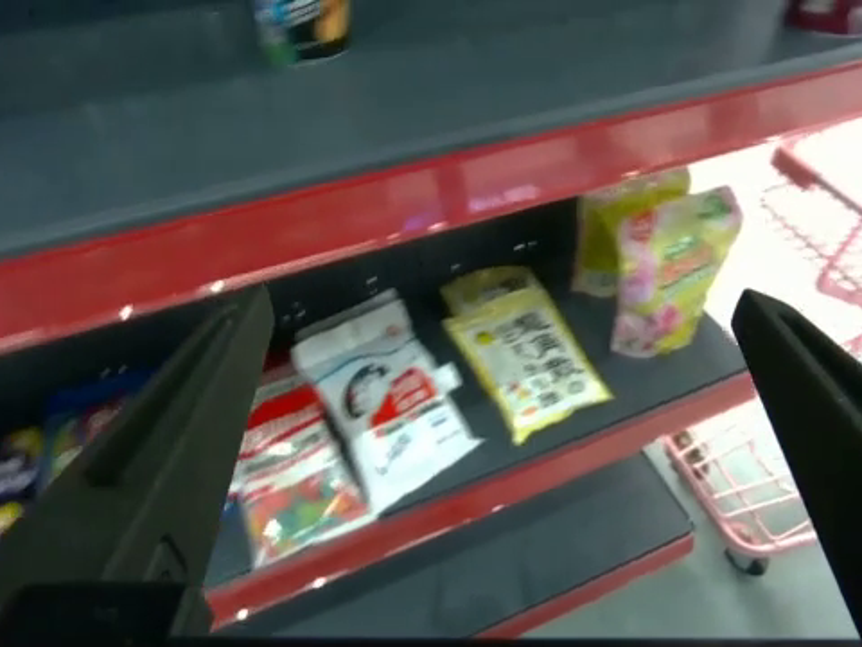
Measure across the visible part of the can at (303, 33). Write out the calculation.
True size: about 6.1 cm
Edges: (257, 33), (347, 33)
Size in the image = 347 - 257 = 90 px
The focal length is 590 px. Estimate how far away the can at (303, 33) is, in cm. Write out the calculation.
Depth = focal length * true size / size in the image = 590 * 6.1 / 90 = 40.0 cm
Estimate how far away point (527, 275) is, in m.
0.829
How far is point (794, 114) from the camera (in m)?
0.403
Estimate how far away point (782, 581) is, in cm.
108.2
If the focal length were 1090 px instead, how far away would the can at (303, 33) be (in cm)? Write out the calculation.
Depth = focal length * true size / size in the image = 1090 * 6.1 / 90 = 73.9 cm
